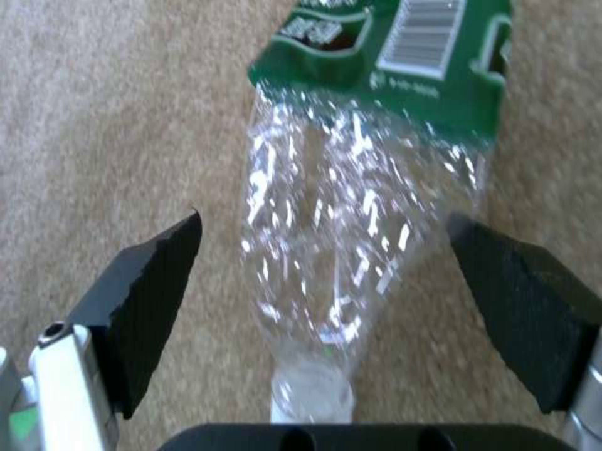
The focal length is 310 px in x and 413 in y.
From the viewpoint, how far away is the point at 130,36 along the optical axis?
0.22m

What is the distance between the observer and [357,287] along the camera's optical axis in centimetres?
13.1

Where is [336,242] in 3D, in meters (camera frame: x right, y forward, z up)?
(0.015, 0.137, -0.005)

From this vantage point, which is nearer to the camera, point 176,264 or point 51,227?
point 176,264

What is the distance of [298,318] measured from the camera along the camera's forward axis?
0.14m

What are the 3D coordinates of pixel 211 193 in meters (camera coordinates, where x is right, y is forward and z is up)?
(-0.052, 0.172, 0.015)

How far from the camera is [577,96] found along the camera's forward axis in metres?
0.11

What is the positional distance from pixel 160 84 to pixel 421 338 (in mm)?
192

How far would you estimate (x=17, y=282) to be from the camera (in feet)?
0.78

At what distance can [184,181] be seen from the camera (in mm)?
182

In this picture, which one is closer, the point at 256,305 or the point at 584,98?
the point at 584,98

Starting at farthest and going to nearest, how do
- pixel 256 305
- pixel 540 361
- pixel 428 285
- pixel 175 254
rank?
1. pixel 256 305
2. pixel 428 285
3. pixel 175 254
4. pixel 540 361

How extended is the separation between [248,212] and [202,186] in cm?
3.6

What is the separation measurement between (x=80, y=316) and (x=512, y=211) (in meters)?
0.14

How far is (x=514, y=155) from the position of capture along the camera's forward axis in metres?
0.12

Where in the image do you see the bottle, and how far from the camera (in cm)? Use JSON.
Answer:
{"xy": [338, 237], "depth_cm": 13.7}

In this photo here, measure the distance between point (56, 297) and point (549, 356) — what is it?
0.921 ft

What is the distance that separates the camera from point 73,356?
6.3 centimetres
